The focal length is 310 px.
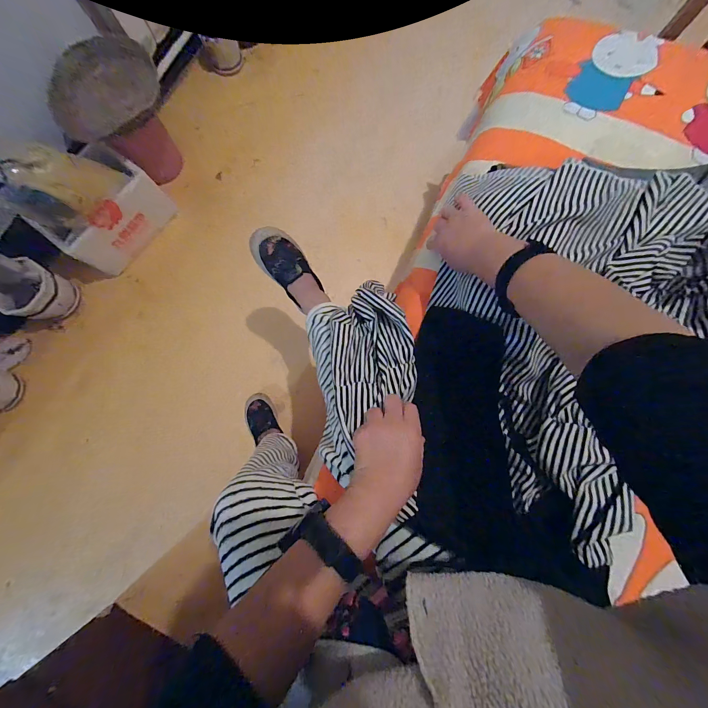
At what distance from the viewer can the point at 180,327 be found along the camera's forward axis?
1.254m

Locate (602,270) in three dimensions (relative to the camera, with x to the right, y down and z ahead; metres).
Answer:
(0.336, -0.114, 0.414)

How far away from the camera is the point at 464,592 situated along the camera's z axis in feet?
0.752

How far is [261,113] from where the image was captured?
1.180 m

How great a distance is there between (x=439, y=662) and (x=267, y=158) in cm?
138.4

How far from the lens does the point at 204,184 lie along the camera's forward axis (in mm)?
1096

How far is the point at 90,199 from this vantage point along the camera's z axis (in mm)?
858

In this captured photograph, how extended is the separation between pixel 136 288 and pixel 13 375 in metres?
0.446

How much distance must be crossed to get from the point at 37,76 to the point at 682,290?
1.536 m

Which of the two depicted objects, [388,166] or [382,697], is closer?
[382,697]

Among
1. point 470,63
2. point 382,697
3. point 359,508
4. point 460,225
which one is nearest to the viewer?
point 382,697

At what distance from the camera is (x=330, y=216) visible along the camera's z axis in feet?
3.562

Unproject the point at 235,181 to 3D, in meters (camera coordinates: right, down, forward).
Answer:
(-0.433, -0.634, 1.120)

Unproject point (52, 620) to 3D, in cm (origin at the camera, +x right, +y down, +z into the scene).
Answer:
(-93.9, 83.0, 95.1)

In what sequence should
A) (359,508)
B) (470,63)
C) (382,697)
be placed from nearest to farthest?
(382,697), (359,508), (470,63)

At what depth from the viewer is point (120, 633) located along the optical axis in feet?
2.762

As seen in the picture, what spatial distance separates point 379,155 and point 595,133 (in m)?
0.737

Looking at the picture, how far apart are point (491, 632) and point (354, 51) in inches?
59.56

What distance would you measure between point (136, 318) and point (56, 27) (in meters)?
0.842

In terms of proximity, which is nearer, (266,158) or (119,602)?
(119,602)

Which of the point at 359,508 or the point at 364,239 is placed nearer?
the point at 359,508

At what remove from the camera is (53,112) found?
2.781 ft

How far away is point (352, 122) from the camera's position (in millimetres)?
1136
